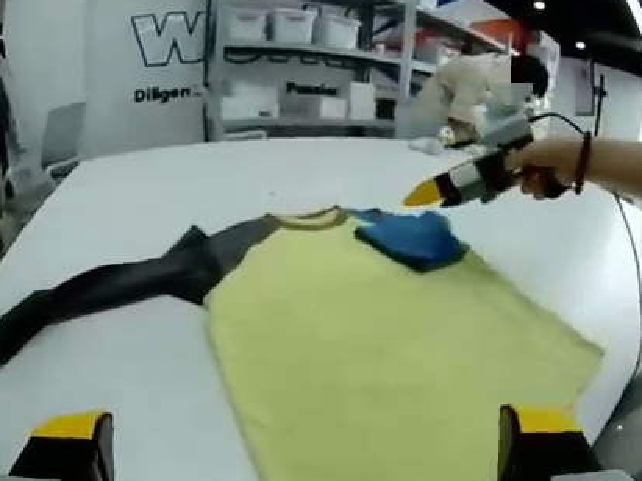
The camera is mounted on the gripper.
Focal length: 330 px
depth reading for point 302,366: 24.3 centimetres
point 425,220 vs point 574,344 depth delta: 21.2 centimetres
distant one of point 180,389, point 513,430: Point 180,389
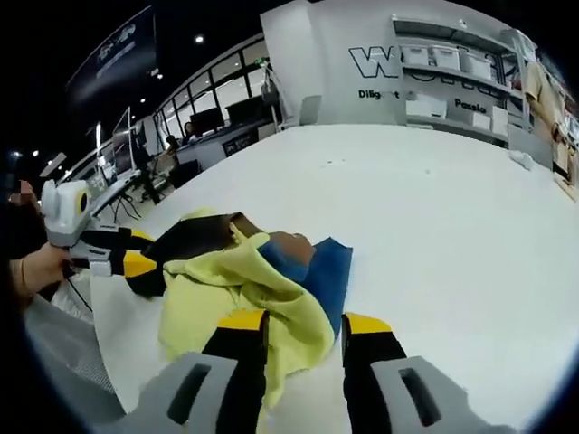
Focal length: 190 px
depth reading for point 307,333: 13.0 centimetres
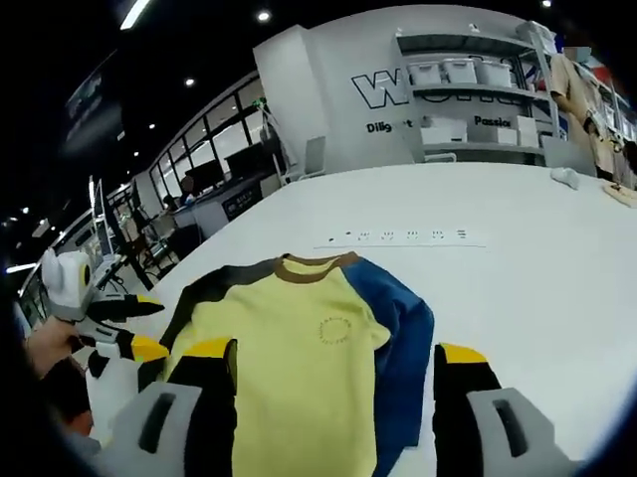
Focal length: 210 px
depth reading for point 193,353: 7.5 centimetres
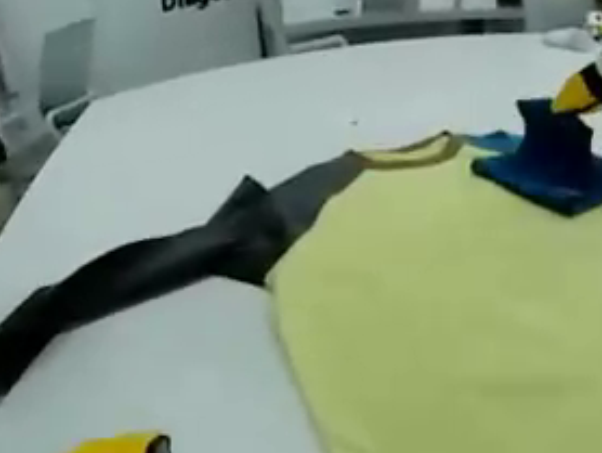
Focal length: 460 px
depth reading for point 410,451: 19.9 centimetres
